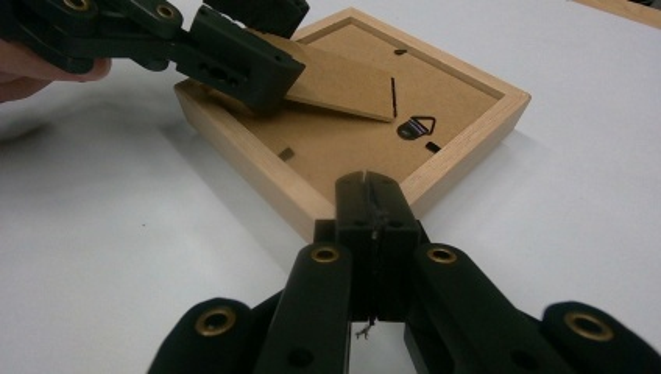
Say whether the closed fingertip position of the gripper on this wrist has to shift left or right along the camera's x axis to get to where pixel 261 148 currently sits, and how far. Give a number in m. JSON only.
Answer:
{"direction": "left", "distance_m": 0.036}

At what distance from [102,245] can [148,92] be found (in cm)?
10.5

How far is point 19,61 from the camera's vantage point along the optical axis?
0.356 ft

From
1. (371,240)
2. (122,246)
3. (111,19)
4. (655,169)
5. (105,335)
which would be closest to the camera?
(371,240)

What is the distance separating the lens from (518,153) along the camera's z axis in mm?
175

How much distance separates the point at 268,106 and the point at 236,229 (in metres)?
0.06

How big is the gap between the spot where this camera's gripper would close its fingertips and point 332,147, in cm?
3.7

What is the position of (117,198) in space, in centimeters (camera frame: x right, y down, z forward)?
(-9.8, 0.6, 15.6)

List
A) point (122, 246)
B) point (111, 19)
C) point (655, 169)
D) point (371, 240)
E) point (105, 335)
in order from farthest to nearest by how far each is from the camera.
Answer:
point (655, 169), point (122, 246), point (105, 335), point (111, 19), point (371, 240)

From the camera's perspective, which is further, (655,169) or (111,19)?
(655,169)

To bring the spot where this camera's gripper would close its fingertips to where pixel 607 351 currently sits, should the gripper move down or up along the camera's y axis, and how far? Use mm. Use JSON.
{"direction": "down", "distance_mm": 16}

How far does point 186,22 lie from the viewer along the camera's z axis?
0.851ft

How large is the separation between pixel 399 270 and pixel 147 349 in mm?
97

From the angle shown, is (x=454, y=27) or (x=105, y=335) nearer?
(x=105, y=335)

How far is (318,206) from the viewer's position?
0.10 m

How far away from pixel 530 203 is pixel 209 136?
0.502 ft

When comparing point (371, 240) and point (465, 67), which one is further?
point (465, 67)

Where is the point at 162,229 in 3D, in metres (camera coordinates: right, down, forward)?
(-0.072, 0.019, 0.146)

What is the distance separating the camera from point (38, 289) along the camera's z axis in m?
0.13

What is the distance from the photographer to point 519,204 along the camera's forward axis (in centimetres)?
15.5

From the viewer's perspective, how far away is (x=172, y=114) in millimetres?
193

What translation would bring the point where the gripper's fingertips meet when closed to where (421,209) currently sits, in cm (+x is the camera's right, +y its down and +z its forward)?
(2.6, 0.2, 1.7)

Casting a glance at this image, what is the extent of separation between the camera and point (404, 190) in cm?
12.1

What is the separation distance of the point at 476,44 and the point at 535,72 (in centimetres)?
4.5

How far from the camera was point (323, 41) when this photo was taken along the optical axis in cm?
19.1

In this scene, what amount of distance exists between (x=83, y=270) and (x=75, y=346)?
1.18 inches

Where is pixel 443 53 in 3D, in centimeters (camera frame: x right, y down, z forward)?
(6.0, -7.0, 17.8)
